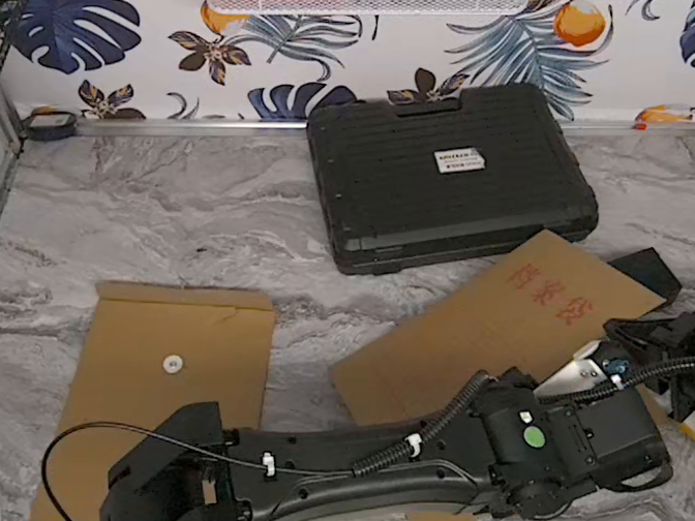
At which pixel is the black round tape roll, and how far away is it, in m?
(43, 124), 1.238 m
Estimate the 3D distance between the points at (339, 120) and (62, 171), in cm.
43.6
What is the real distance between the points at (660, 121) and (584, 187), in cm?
30.6
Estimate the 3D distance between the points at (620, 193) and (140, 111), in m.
0.77
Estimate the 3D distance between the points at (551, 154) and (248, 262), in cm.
46.0
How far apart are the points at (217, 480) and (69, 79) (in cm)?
89.2
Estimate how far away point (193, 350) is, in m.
0.99
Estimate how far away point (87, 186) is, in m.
1.18
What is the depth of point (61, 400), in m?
0.95
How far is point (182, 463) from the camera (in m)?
0.47
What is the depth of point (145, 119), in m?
1.28
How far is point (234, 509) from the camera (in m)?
0.45
